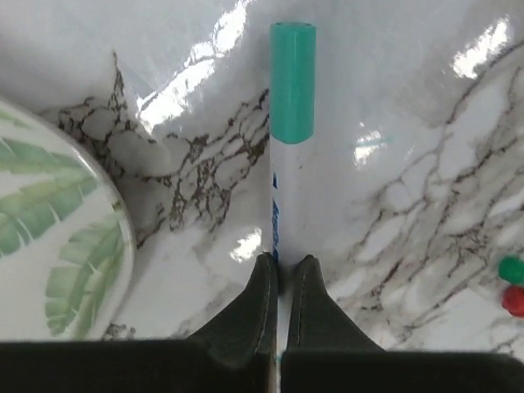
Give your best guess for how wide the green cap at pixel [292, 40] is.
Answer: 1 cm
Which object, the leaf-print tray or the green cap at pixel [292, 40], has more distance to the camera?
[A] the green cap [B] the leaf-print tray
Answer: [B]
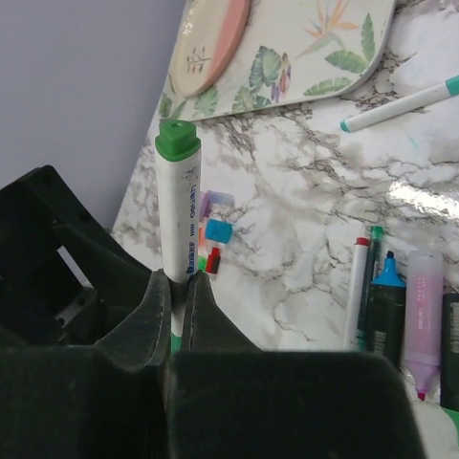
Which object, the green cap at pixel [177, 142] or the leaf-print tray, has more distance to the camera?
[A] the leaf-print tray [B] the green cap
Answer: [A]
